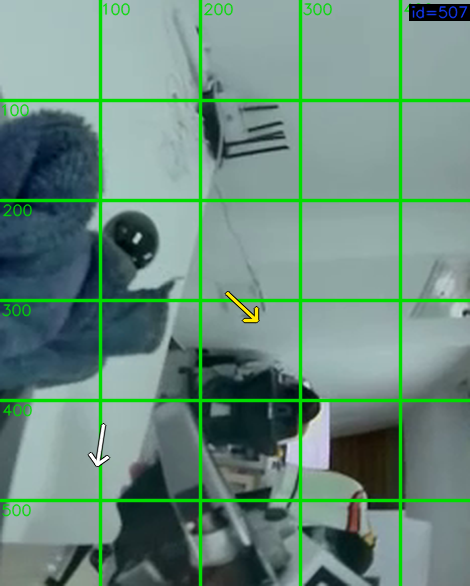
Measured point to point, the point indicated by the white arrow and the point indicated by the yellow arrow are 1.38 m apart.
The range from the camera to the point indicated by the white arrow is 0.32 m.
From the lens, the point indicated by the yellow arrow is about 1.67 m away.
